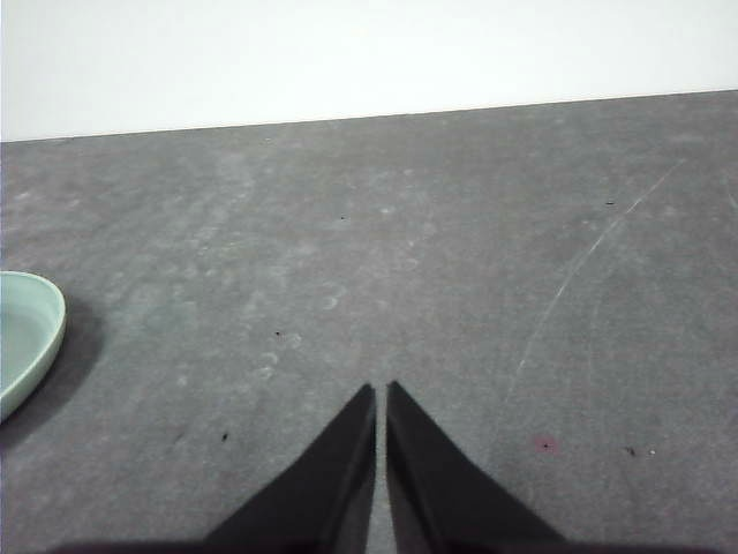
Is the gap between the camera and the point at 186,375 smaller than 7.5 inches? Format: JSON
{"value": false}

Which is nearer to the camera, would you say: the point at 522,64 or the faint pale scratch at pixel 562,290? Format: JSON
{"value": "faint pale scratch at pixel 562,290"}

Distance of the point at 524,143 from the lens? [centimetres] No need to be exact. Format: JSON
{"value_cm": 57}

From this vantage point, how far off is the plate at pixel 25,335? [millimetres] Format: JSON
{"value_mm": 351}

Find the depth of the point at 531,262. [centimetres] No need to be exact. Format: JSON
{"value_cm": 38}

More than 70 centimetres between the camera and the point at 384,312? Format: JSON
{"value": false}

